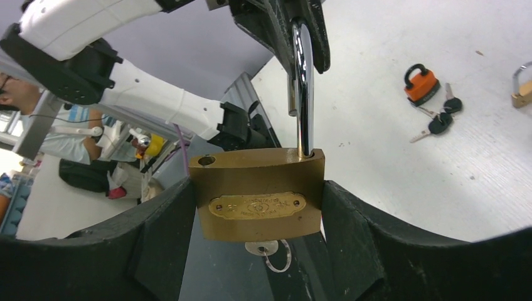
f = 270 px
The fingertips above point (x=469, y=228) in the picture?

Yes.

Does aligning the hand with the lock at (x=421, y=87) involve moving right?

Yes.

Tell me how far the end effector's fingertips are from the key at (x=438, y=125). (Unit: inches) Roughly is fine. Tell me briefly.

I estimate 14 inches.

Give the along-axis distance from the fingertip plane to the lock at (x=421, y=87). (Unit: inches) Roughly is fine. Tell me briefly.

9 inches.

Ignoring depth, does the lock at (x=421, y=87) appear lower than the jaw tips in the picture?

No.

